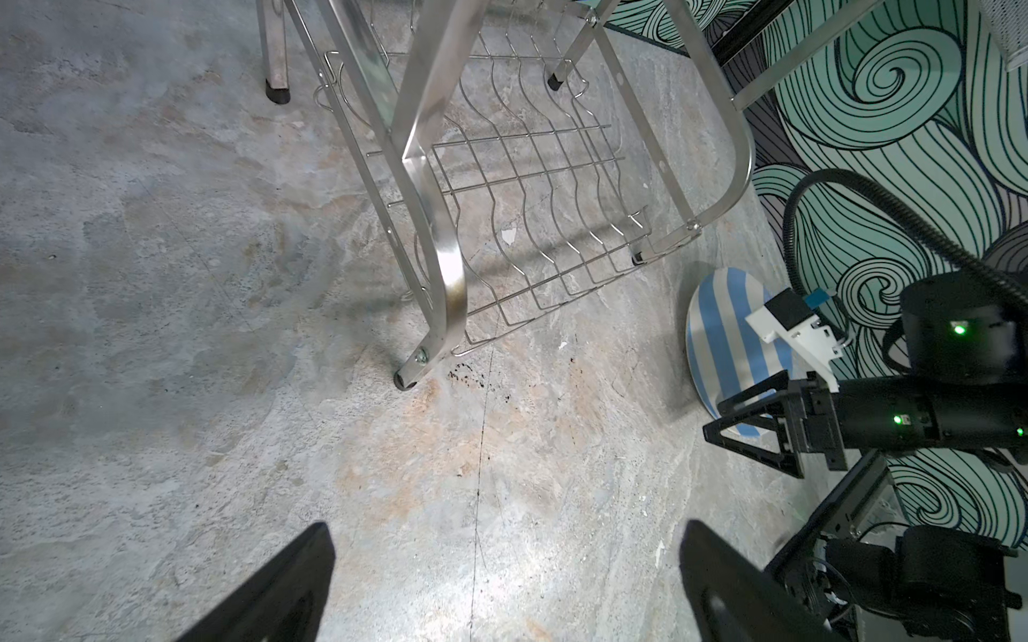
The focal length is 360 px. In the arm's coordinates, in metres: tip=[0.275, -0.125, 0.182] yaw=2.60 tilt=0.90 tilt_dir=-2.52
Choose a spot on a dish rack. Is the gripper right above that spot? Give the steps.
Dish rack: pixel (533, 175)
Going straight down, the gripper lands at: (386, 493)
Gap right in the picture ≈ 0.121 m
Gap up in the picture ≈ 0.288 m
Picture right, in the arm's axes = (cos(yaw), sin(yaw)) = (cos(2.60), sin(2.60)) = (-0.857, 0.516)
Picture up, in the arm's axes = (-sin(yaw), cos(yaw)) = (-0.516, -0.857)
Move = gap right × picture right + gap up × picture up = 0.121 × (-0.857, 0.516) + 0.288 × (-0.516, -0.857) = (-0.252, -0.184) m
New position = tip + move = (0.275, -0.125) + (-0.252, -0.184) = (0.023, -0.309) m
Length of the move = √((-0.252)² + (-0.184)²) = 0.312 m
Lined up (within 0.02 m)? 0.312 ≥ 0.02, so no
